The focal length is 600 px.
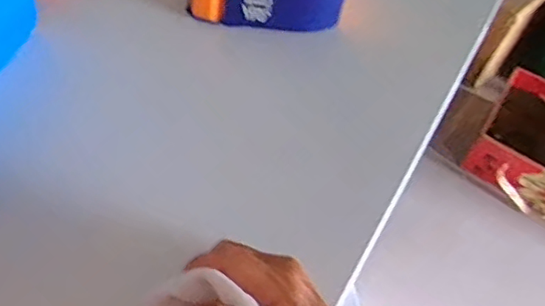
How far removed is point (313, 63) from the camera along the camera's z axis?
1.814ft

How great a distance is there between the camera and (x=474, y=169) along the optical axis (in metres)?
1.566

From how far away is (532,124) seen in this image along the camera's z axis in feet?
4.908

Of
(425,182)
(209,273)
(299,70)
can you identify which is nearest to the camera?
(209,273)

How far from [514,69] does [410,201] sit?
46.4cm

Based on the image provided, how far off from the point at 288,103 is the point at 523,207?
116.7cm

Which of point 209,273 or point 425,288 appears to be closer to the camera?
point 209,273

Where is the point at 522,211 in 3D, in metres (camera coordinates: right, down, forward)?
(0.640, 0.151, 1.569)

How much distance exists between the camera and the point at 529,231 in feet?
5.100

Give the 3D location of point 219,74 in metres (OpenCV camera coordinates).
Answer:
(-0.054, -0.080, 0.601)

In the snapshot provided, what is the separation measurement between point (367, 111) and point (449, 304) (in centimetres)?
124.4

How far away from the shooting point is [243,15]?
55.1cm

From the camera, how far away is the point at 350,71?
549 millimetres

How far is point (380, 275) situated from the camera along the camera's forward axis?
1650 millimetres

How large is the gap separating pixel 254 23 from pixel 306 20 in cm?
4.9

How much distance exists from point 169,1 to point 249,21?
0.085 m

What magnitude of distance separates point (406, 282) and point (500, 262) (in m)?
0.245

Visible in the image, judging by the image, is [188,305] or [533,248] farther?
[533,248]

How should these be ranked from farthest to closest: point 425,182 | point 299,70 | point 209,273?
point 425,182 > point 299,70 > point 209,273

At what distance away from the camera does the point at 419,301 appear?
1.665 metres

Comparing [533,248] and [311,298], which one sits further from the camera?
[533,248]

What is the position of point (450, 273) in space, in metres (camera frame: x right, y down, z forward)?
(0.476, 0.321, 1.626)

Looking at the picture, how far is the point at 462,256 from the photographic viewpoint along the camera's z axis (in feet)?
5.246
